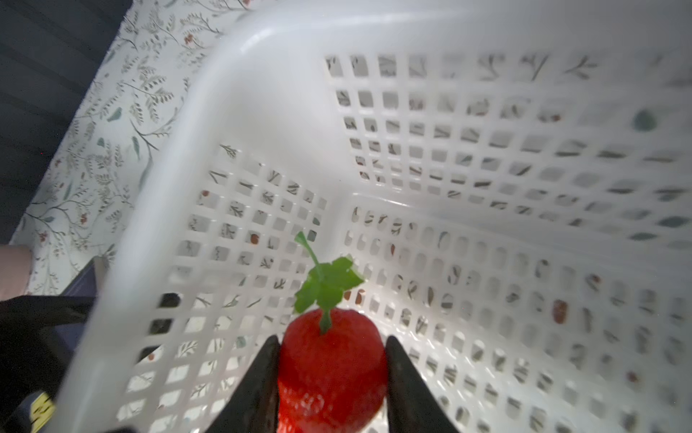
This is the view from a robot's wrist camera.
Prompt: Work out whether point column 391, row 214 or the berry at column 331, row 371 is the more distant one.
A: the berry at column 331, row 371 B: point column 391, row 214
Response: B

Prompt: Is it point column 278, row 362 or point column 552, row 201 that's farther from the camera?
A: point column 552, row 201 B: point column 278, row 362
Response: A

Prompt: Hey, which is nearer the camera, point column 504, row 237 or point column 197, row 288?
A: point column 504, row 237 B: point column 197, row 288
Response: B

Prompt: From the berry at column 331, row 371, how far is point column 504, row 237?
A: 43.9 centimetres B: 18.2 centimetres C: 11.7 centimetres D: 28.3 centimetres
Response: C

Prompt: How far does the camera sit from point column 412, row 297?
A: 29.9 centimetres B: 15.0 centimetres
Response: B

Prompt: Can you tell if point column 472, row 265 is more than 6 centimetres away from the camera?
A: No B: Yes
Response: B

